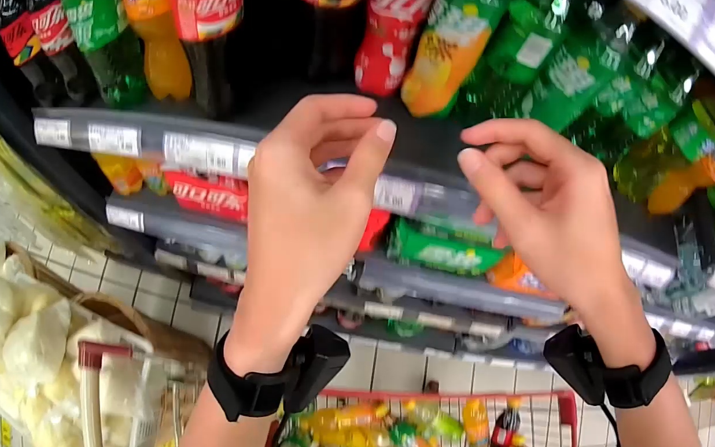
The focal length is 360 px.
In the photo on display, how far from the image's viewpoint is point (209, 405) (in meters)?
0.221

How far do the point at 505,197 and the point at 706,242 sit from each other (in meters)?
0.436

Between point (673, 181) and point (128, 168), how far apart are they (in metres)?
0.881

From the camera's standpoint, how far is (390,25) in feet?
1.005

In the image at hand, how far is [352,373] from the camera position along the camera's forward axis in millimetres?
1237

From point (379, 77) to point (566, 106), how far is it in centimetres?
20.0

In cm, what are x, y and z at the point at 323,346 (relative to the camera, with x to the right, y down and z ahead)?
(-2.5, 8.3, 23.4)

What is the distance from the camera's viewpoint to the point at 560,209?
0.172 metres

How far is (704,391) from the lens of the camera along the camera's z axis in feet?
2.804

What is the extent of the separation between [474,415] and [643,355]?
0.639 m

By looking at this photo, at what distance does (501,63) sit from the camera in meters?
0.302

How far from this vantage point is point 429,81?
34.1 cm

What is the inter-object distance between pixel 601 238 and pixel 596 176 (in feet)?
0.113

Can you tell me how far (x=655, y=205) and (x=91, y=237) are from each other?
3.578ft

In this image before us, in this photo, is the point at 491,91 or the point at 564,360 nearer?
the point at 564,360

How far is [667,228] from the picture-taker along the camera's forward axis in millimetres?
396

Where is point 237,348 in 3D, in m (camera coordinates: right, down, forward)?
(-0.072, 0.070, 0.191)

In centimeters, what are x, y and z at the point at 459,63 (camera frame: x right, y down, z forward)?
(9.2, -15.7, 31.3)

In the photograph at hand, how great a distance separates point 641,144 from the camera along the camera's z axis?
1.173 ft
